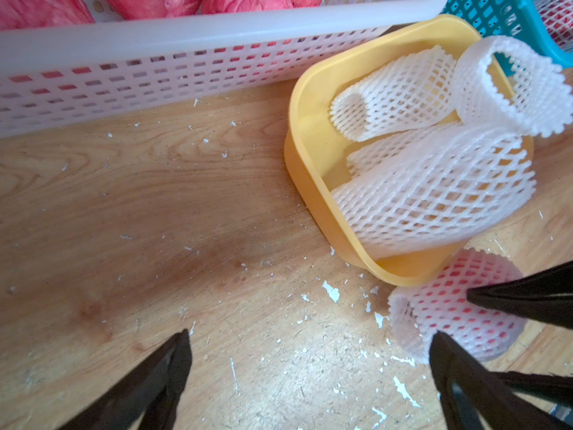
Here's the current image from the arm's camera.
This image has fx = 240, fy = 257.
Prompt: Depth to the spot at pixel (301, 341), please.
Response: Approximately 19.7 centimetres.

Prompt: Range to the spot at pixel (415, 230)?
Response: Approximately 15.9 centimetres.

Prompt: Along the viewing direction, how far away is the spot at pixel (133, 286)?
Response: Approximately 17.6 centimetres.

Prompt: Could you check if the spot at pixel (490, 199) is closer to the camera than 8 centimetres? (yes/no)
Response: No.

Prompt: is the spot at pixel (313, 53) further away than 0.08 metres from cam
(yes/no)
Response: Yes.

